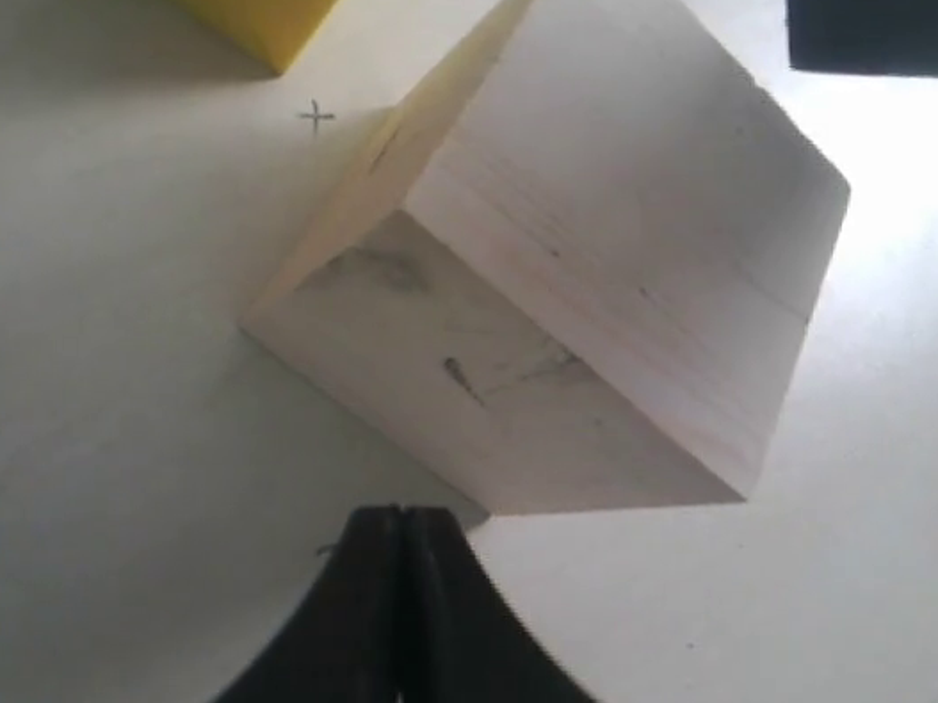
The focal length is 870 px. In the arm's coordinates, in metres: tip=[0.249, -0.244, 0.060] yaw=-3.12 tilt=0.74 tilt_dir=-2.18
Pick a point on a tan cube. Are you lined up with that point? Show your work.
Tan cube: pixel (556, 282)
Going straight down, the gripper lands at: (236, 559)
Offset right in the image ≈ 0.022 m
Offset up in the image ≈ 0.044 m
Image right, in the arm's axes = (cos(yaw), sin(yaw)) = (cos(-3.12), sin(-3.12)) = (-1.000, -0.022)
Image up, in the arm's axes = (-sin(yaw), cos(yaw)) = (0.022, -1.000)
Move = offset right · image right + offset up · image up = 0.022 · (-1.000, -0.022) + 0.044 · (0.022, -1.000) = (-0.021, -0.044) m
Goal = tip + move = (0.249, -0.244) + (-0.021, -0.044) = (0.228, -0.288) m
Distance to move = √((-0.021)² + (-0.044)²) = 0.049 m
Lined up (within 0.02 m)? 0.049 ≥ 0.02, so no
